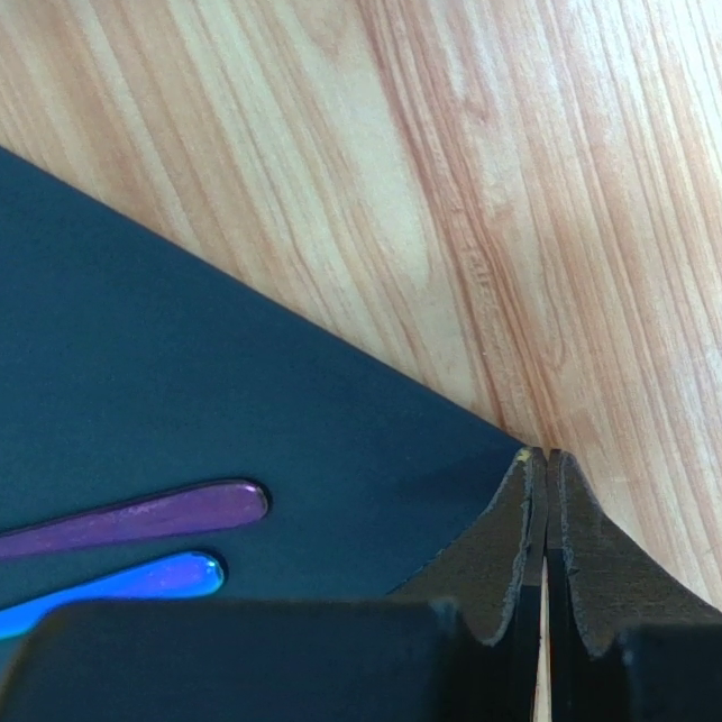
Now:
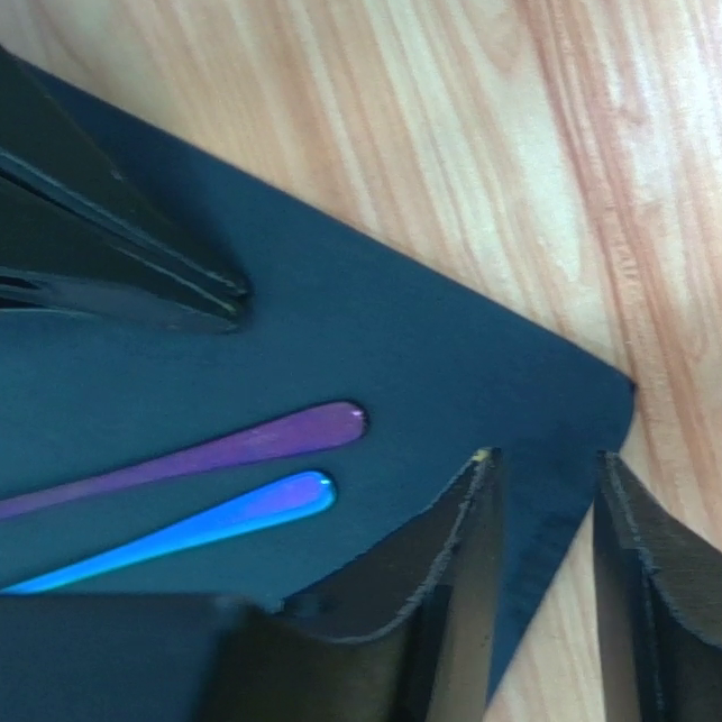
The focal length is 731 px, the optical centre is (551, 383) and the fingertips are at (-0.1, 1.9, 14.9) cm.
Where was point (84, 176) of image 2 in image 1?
out of view
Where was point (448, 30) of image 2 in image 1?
[259, 3]
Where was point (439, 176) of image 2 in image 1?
[260, 173]
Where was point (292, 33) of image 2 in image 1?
out of view
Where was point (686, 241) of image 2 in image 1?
[541, 246]
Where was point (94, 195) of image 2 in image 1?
out of view
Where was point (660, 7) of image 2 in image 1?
out of view
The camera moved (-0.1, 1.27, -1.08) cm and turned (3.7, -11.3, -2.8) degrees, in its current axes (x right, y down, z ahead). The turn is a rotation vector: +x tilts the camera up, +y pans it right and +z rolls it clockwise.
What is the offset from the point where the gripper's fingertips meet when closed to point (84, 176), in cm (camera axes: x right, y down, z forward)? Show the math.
Same point in image 1: out of view, so can't triangulate
Estimated depth ~ 14.5 cm
Right of the camera = (x - centre x) * depth / focal length = (84 - 551) * 14.5 / 731 = -9.3 cm
Down from the camera = (y - centre y) * depth / focal length = (176 - 383) * 14.5 / 731 = -4.1 cm
Offset = (right, down, depth) - fingertips = (-9.3, -4.1, 14.5) - (-0.1, 1.9, 14.9) = (-9.2, -6.0, -0.4) cm
Between the fingers? no
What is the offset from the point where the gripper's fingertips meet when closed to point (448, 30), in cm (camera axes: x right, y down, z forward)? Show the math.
Same point in image 1: (259, 3)
Lens distortion: small
Without the rotation = (259, 3) rotated by (-3.7, 11.3, 2.8) degrees = (438, 70)
Disparity in y = 70 - 30 = 40 px
Pixels from centre = 70 - 383 = -313 px
Depth = (focal length * move down - pixels from centre * move ahead) / disparity = (731 * 1.27 - (-313) * (-1.08)) / 40 = (928.37 - 338.04) / 40 = 590.33 / 40 = 14.8 cm
Right of the camera = (x - centre x) * depth / focal length = (448 - 551) * 14.8 / 731 = -2.1 cm
Down from the camera = (y - centre y) * depth / focal length = (30 - 383) * 14.8 / 731 = -7.1 cm
Offset = (right, down, depth) - fingertips = (-2.1, -7.1, 14.8) - (-0.1, 1.9, 14.9) = (-2.0, -9.0, -0.1) cm
Between the fingers? no
